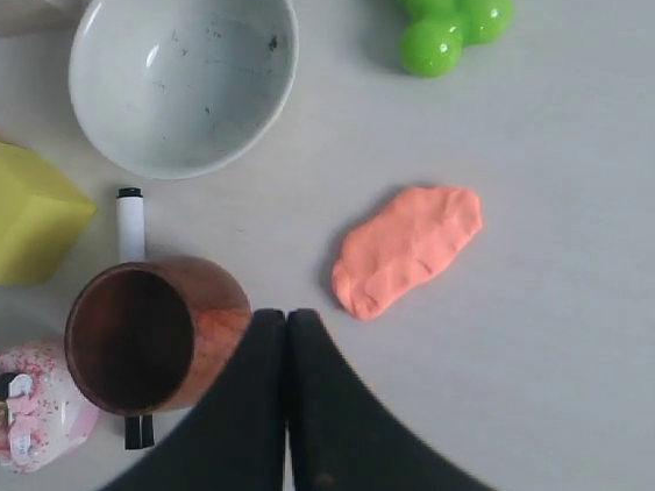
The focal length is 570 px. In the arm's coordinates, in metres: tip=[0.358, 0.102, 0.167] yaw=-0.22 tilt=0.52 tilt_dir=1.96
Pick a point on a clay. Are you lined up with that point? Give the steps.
Clay: at (400, 249)
Where the gripper would land: (386, 281)
Gap right in the picture: about 0.006 m
Gap up in the picture: about 0.017 m
Picture right, in the arm's axes = (cos(yaw), sin(yaw)) = (cos(-0.22), sin(-0.22)) = (0.976, -0.218)
Picture up, in the arm's axes = (-sin(yaw), cos(yaw)) = (0.218, 0.976)
Move = gap right * picture right + gap up * picture up = 0.006 * (0.976, -0.218) + 0.017 * (0.218, 0.976) = (0.010, 0.015) m
Goal = tip + move = (0.358, 0.102) + (0.010, 0.015) = (0.368, 0.117) m
Length of the move = sqrt(0.010^2 + 0.015^2) = 0.018 m
Lined up (within 0.02 m)? 0.018 < 0.02, so yes
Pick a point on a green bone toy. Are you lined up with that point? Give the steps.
Green bone toy: at (451, 18)
Where the gripper would land: (386, 281)
Gap right in the picture: about 0.031 m
Gap up in the picture: about 0.132 m
Picture right, in the arm's axes = (cos(yaw), sin(yaw)) = (cos(-0.22), sin(-0.22)) = (0.976, -0.218)
Picture up, in the arm's axes = (-sin(yaw), cos(yaw)) = (0.218, 0.976)
Move = gap right * picture right + gap up * picture up = 0.031 * (0.976, -0.218) + 0.132 * (0.218, 0.976) = (0.059, 0.122) m
Goal = tip + move = (0.358, 0.102) + (0.059, 0.122) = (0.417, 0.224) m
Length of the move = sqrt(0.059^2 + 0.122^2) = 0.136 m
Lined up (within 0.02 m)? 0.136 >= 0.02, so no
